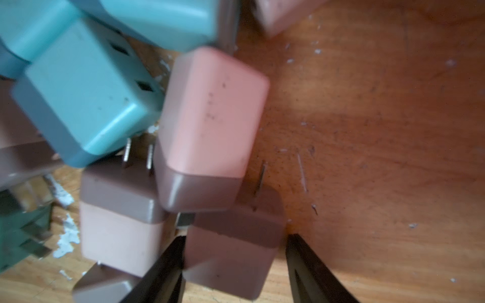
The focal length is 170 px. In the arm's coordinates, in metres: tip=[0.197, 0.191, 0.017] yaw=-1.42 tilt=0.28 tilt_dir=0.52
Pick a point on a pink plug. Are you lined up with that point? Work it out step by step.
Pink plug: pixel (231, 252)
Going straight down, the gripper lands at: (238, 244)
Offset right in the image ≈ -0.001 m
Offset up in the image ≈ 0.011 m (measured in the arm's xy plane; from this camera angle, the point appears below the landing spot)
Image right, in the arm's axes = (cos(yaw), sin(yaw)) = (cos(-1.42), sin(-1.42)) = (0.150, -0.989)
Image up, in the arm's axes = (-sin(yaw), cos(yaw)) = (0.989, 0.150)
Move = offset right × image right + offset up × image up = -0.001 × (0.150, -0.989) + 0.011 × (0.989, 0.150) = (0.011, 0.003) m
Target = tip + move = (0.197, 0.191) + (0.011, 0.003) = (0.208, 0.194) m
Distance to move = √(0.011² + 0.003²) = 0.011 m
Lined up (within 0.02 m)? 0.011 < 0.02, so yes
